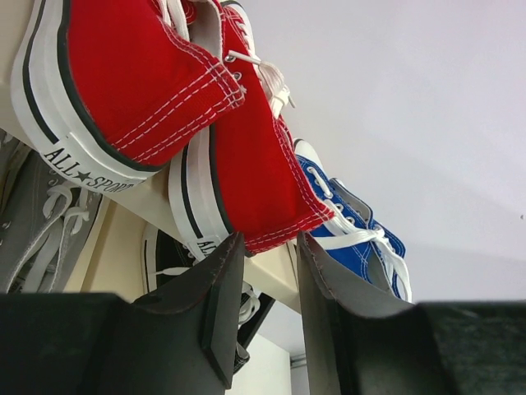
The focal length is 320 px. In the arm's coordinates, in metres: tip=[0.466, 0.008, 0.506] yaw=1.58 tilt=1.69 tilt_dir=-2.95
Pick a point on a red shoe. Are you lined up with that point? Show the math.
Red shoe: at (112, 90)
Where the gripper would land if it went straight down: (269, 239)
Offset right in the image ≈ -0.087 m
Offset up in the image ≈ -0.001 m
Image right, in the arm's axes = (cos(yaw), sin(yaw)) = (cos(1.58), sin(1.58)) = (-0.009, 1.000)
Image up, in the arm's axes = (-sin(yaw), cos(yaw)) = (-1.000, -0.009)
Move = offset right · image right + offset up · image up = -0.087 · (-0.009, 1.000) + (-0.001) · (-1.000, -0.009) = (0.002, -0.087) m
Target = tip + move = (0.466, 0.008) + (0.002, -0.087) = (0.468, -0.079) m
Distance to move = √(0.002² + (-0.087)²) = 0.087 m
Lined up (within 0.02 m)? 0.087 ≥ 0.02, so no
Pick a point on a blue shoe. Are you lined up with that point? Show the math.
Blue shoe: at (353, 238)
Where the gripper would land if it went straight down: (269, 239)
Offset right in the image ≈ 0.112 m
Offset up in the image ≈ 0.090 m
Image right, in the arm's axes = (cos(yaw), sin(yaw)) = (cos(1.58), sin(1.58)) = (-0.009, 1.000)
Image up, in the arm's axes = (-sin(yaw), cos(yaw)) = (-1.000, -0.009)
Move = offset right · image right + offset up · image up = 0.112 · (-0.009, 1.000) + 0.090 · (-1.000, -0.009) = (-0.091, 0.111) m
Target = tip + move = (0.466, 0.008) + (-0.091, 0.111) = (0.375, 0.119) m
Distance to move = √((-0.091)² + 0.111²) = 0.144 m
Lined up (within 0.02 m)? 0.144 ≥ 0.02, so no
